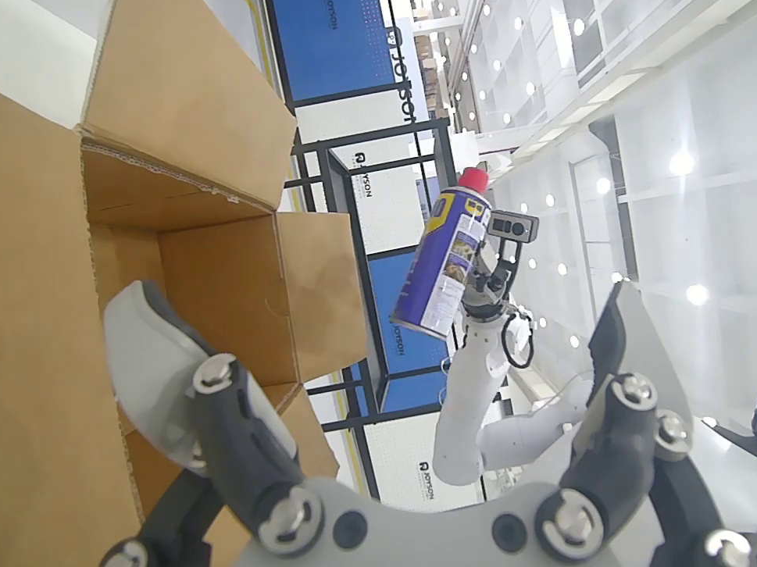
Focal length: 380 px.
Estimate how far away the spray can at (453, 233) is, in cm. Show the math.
True size: about 19.5 cm
Edge pixels: (418, 330), (477, 168)
Apparent size = sqrt((477 - 418)^2 + (330 - 168)^2) = 172 px
Depth = focal length * true size / apparent size = 380 * 19.5 / 172 = 43.1 cm
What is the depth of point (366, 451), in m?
3.22
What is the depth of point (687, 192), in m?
4.24
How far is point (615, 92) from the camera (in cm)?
473.0
